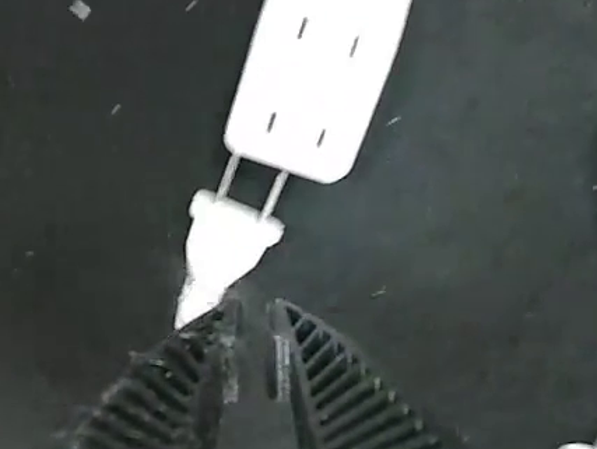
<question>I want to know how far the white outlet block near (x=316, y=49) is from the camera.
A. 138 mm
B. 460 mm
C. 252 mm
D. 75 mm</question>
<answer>A</answer>
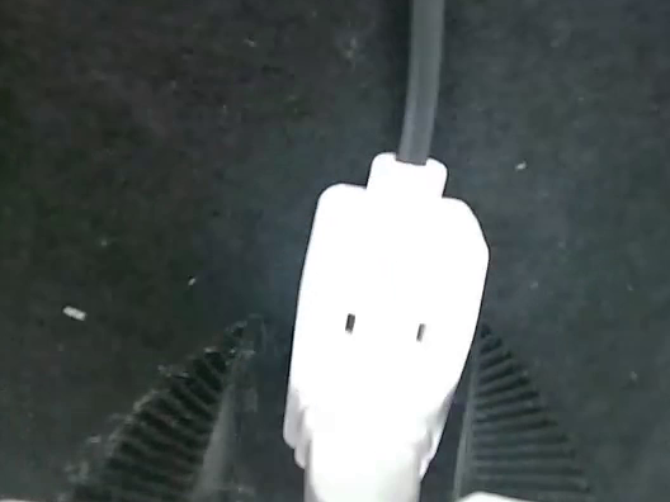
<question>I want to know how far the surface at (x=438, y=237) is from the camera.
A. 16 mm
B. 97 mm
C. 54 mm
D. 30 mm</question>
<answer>B</answer>
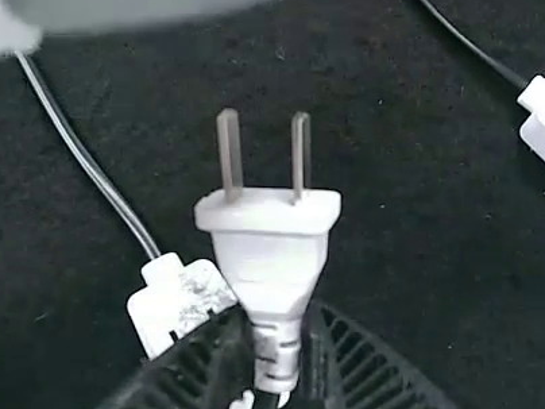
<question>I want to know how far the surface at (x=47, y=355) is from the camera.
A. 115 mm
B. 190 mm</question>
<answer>B</answer>
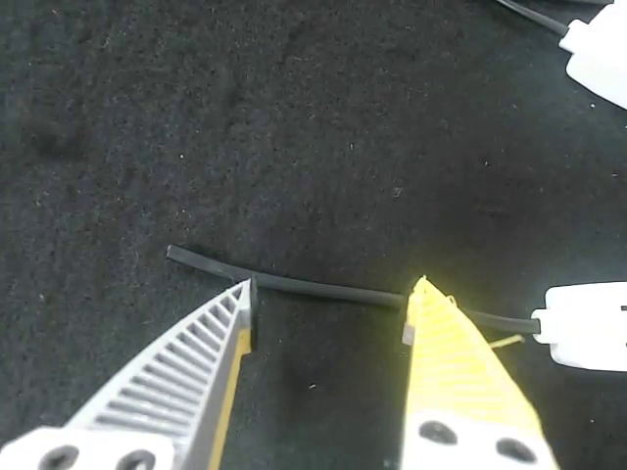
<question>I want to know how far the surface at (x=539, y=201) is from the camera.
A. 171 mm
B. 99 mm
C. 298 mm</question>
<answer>A</answer>
